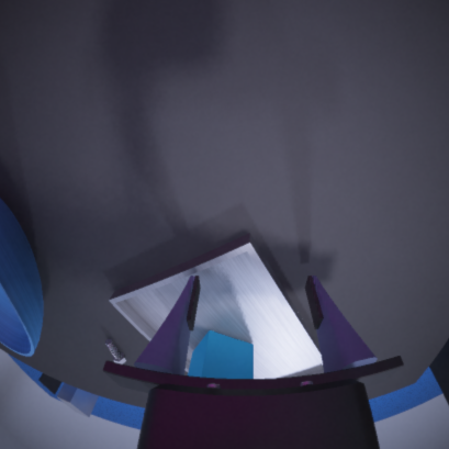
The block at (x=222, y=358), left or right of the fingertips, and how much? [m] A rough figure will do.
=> 0.02 metres left
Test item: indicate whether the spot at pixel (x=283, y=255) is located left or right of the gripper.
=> right
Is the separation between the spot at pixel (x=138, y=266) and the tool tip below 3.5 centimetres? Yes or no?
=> no
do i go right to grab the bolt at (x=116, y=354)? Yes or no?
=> no
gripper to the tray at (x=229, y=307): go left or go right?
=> left
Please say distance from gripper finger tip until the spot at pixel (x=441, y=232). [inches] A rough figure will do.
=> 6 inches
